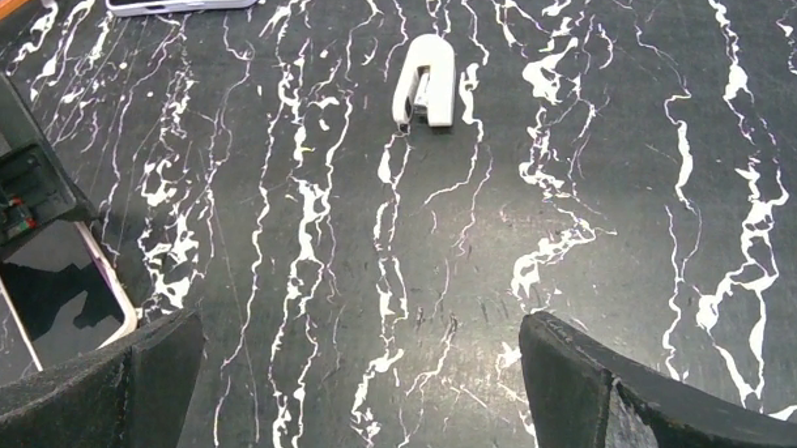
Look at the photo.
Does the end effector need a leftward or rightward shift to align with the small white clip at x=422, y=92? right
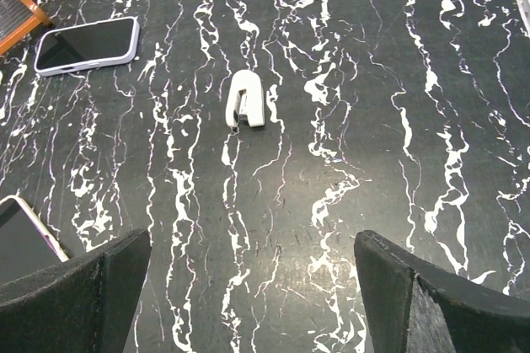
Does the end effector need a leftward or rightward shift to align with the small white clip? left
